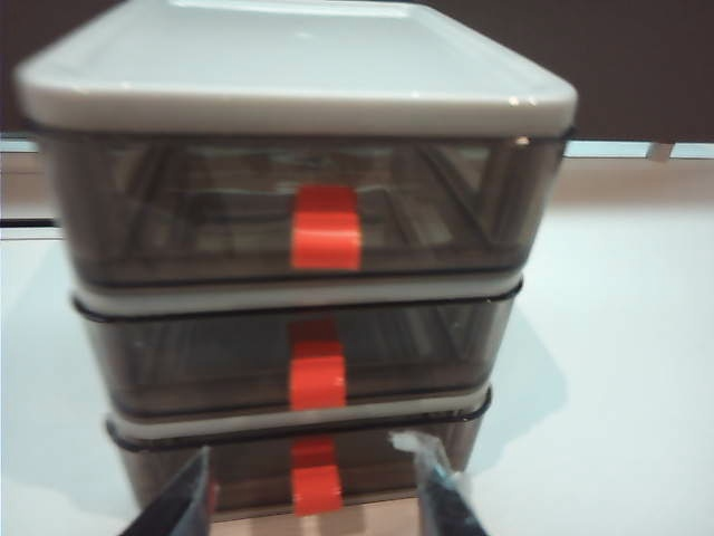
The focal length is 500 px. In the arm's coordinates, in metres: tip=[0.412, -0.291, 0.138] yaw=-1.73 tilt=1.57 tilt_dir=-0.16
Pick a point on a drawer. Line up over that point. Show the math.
Drawer: pixel (295, 223)
Going straight down, the gripper lands: below the image
Gap right in the image ≈ -0.011 m
Gap up in the image ≈ 0.047 m
Image right, in the arm's axes = (cos(yaw), sin(yaw)) = (cos(-1.73), sin(-1.73)) = (-0.159, -0.987)
Image up, in the arm's axes = (-sin(yaw), cos(yaw)) = (0.987, -0.159)
Move = gap right × image right + gap up × image up = -0.011 × (-0.159, -0.987) + 0.047 × (0.987, -0.159) = (0.048, 0.003) m
Target = tip + move = (0.412, -0.291) + (0.048, 0.003) = (0.460, -0.288) m
Length of the move = √(0.048² + 0.003²) = 0.048 m
Lined up before the move (within 0.02 m)? 0.048 ≥ 0.02, so no
